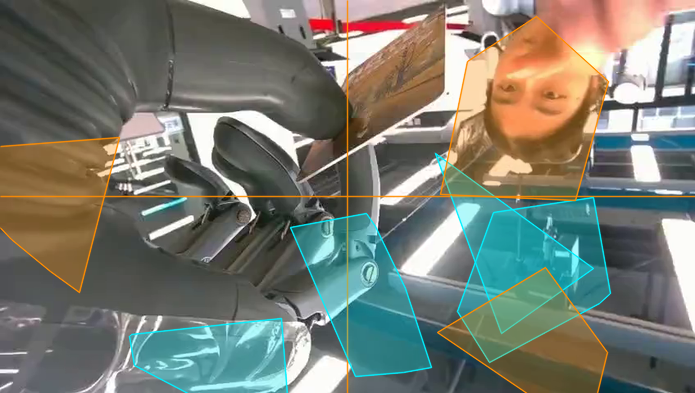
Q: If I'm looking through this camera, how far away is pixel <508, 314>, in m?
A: 2.09 m.
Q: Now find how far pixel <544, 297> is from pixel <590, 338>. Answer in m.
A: 0.37 m.
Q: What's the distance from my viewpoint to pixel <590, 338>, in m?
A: 1.90 m.
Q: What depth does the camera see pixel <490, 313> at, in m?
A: 2.15 m.
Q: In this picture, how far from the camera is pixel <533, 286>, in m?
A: 1.89 m.
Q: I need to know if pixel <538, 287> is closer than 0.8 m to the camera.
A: Nope.
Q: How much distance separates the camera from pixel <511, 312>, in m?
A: 2.08 m.
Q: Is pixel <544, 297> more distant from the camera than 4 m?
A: Nope.
